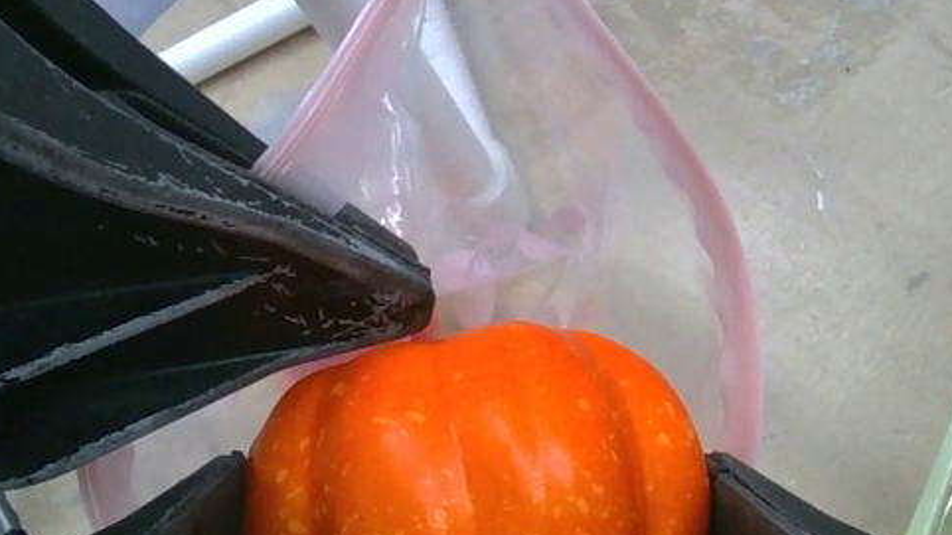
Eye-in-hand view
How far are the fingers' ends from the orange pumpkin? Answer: Roughly 3.5 centimeters
